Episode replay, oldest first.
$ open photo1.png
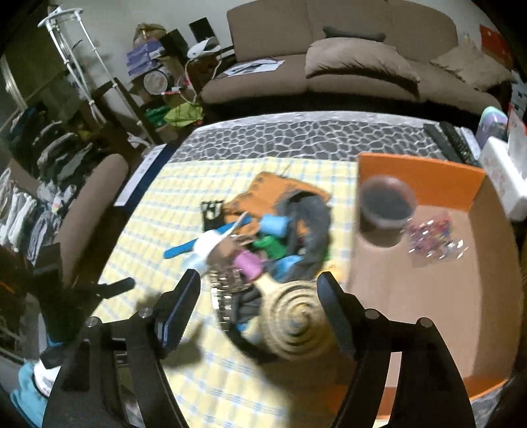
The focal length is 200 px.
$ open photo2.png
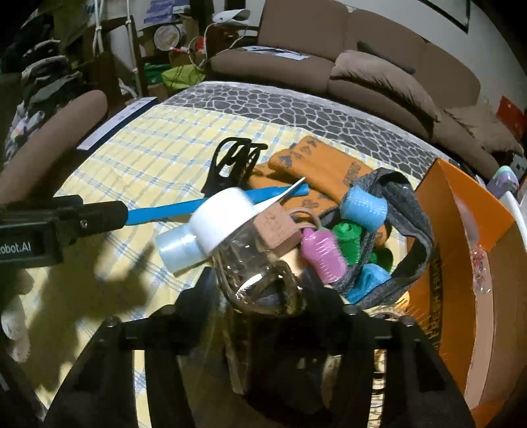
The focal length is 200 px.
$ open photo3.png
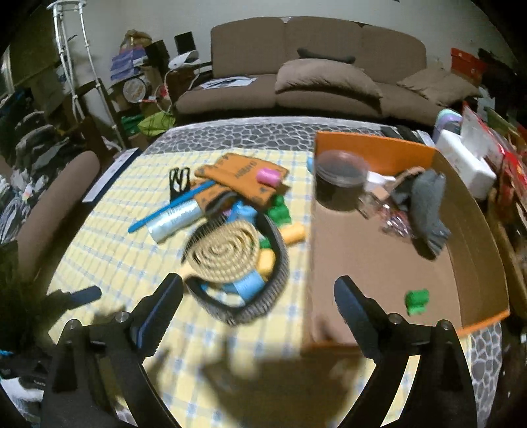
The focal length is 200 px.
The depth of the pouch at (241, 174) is 0.29 m.
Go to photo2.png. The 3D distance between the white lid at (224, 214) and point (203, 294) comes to 0.05 m.
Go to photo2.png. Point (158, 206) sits 0.20 m from the camera.
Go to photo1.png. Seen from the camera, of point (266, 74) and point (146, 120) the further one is point (146, 120).
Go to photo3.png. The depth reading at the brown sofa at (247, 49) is 1.12 m.
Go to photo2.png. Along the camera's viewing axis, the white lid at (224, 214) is 0.12 m out.
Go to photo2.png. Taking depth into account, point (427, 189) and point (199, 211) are 0.23 m apart.
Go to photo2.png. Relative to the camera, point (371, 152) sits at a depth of 0.29 m.
